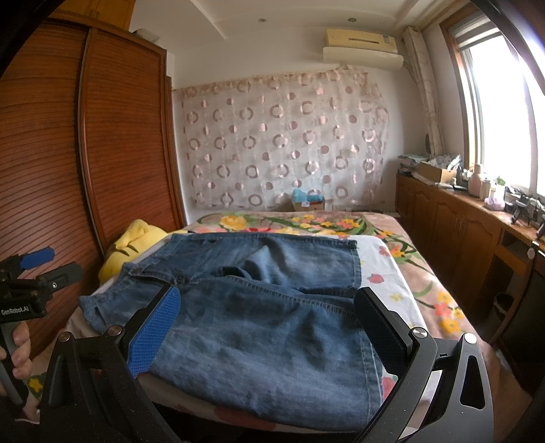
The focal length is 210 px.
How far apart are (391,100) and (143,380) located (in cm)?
261.1

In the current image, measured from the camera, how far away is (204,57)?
176.0cm

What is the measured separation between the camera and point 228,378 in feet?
0.620

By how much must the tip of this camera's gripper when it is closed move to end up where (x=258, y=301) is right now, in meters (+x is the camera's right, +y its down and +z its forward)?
(-0.014, 0.080, 0.175)

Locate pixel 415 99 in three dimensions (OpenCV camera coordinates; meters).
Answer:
(1.667, -1.408, 1.574)

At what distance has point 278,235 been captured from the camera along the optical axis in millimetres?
562

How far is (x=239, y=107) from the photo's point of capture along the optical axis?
76.63 inches

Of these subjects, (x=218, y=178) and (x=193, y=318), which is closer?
(x=193, y=318)

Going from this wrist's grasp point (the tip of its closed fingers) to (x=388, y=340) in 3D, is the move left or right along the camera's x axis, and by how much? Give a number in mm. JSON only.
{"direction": "right", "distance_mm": 49}

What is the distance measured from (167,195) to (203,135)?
1111 mm

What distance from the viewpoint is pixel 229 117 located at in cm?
199.8

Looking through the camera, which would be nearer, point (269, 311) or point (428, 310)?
point (269, 311)

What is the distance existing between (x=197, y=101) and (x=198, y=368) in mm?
2461

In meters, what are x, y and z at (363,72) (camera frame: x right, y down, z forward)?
(1.016, -1.603, 1.586)

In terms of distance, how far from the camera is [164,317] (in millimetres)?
86

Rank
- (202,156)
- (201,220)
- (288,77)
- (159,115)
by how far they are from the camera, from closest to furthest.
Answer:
(159,115) → (201,220) → (288,77) → (202,156)

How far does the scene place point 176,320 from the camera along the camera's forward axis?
291mm

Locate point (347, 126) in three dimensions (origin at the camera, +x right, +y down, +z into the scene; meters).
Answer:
(0.816, -1.000, 1.845)

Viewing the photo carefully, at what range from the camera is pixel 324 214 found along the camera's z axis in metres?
1.530

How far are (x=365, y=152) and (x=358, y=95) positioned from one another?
61.1cm

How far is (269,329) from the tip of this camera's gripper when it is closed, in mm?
168

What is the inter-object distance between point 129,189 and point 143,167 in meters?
0.183

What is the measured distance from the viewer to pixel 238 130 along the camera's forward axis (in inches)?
80.37

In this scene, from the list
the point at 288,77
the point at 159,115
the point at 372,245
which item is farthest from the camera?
the point at 288,77

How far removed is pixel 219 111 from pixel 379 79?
1.784 metres

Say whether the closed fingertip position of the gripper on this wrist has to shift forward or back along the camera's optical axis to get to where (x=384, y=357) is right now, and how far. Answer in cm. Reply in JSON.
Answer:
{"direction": "back", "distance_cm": 6.3}

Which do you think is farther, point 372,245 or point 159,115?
point 159,115
